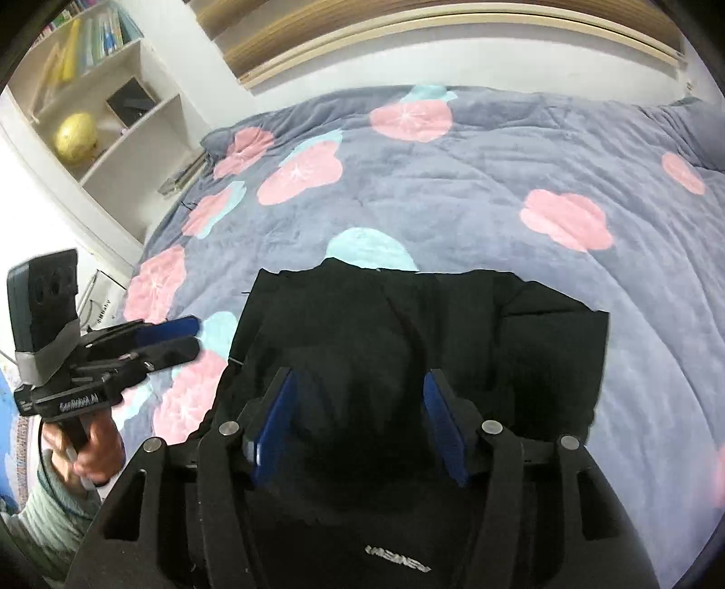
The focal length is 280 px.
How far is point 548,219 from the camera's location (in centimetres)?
32.6

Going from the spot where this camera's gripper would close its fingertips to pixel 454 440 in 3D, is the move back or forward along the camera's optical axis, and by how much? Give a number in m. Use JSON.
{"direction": "back", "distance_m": 0.056}

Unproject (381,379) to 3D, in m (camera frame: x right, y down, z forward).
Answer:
(0.017, 0.068, 0.234)

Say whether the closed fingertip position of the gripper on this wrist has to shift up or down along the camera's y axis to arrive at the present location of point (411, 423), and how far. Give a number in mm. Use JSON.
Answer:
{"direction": "down", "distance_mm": 66}

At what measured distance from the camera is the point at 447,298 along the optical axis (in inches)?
10.61

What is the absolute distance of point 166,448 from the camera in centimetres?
6.0

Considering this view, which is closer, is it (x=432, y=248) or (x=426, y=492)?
(x=426, y=492)

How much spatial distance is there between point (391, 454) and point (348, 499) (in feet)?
0.195

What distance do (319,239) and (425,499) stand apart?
400 mm

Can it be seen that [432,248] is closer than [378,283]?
No

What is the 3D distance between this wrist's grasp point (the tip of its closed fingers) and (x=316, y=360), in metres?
0.142

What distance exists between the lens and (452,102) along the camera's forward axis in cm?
50.5

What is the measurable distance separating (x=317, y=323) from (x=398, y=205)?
25.8cm

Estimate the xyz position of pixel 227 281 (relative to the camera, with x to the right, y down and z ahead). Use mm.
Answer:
(-262, -38, 498)

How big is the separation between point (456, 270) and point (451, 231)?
0.066m

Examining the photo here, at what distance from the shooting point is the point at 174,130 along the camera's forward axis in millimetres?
840

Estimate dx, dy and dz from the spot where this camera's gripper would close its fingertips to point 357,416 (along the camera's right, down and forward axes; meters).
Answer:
(-0.004, 0.063, 0.095)

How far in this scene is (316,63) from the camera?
570mm

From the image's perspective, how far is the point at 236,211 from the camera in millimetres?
613

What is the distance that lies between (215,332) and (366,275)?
0.992 ft

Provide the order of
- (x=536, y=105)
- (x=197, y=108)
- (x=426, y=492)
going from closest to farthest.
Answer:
1. (x=426, y=492)
2. (x=536, y=105)
3. (x=197, y=108)

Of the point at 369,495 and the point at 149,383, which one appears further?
the point at 149,383

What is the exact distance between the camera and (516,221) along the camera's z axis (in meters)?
0.345

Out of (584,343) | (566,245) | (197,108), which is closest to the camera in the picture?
(584,343)

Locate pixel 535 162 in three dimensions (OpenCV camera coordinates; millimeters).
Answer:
(311, -246, 379)

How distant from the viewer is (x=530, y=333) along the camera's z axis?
248 millimetres

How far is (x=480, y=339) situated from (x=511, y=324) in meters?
0.054
